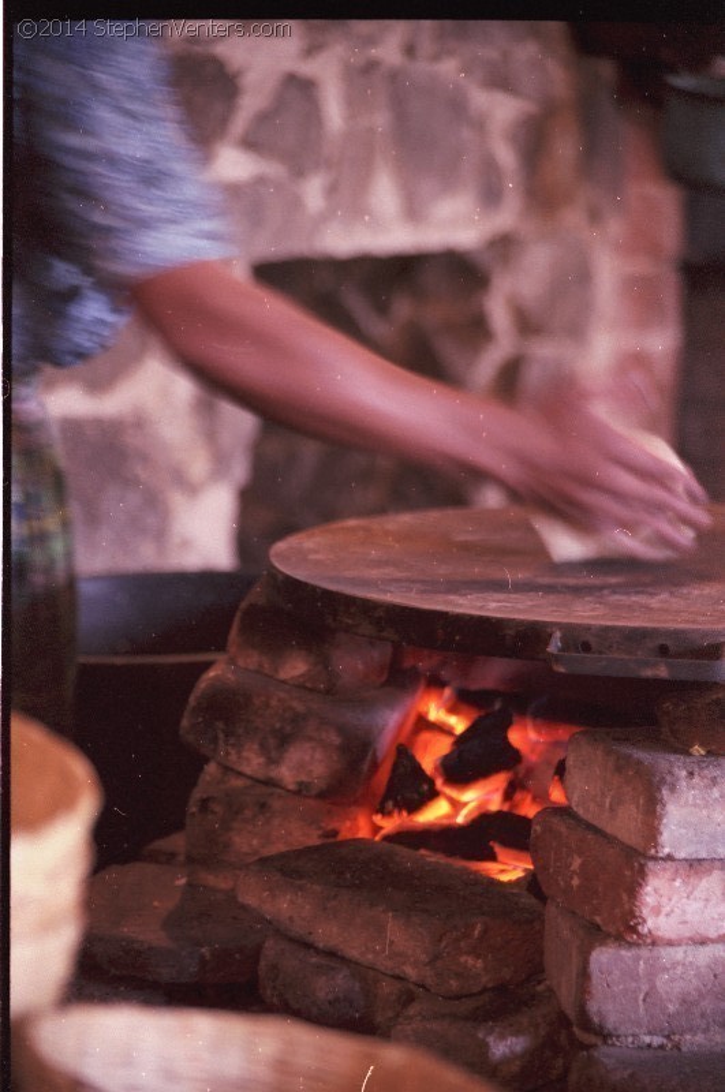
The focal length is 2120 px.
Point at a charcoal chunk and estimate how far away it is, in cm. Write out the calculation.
Position in the image: (468, 837)
Opposite edges: (382, 840), (530, 830)
Size in pixels = √((530 - 382)² + (840 - 830)²) = 148 px
Actual size ≈ 10.9 cm
Distance = focal length × actual size / size in pixels = 2120 × 10.9 / 148 = 156.1 cm
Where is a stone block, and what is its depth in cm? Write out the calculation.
Position in the image: (400, 913)
Opposite edges: (242, 872), (539, 949)
Size in pixels = √((539 - 242)² + (949 - 872)²) = 307 px
Actual size ≈ 21.1 cm
Distance = focal length × actual size / size in pixels = 2120 × 21.1 / 307 = 145.7 cm
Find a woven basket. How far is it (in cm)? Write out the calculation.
Position in the image: (48, 863)
Opposite edges: (40, 1008), (51, 732)
Size in pixels = √((51 - 40)² + (1008 - 732)²) = 276 px
Actual size ≈ 19.8 cm
Distance = focal length × actual size / size in pixels = 2120 × 19.8 / 276 = 152.1 cm
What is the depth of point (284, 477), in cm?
221.6
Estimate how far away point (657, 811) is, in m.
1.323
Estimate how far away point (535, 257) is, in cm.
228.7
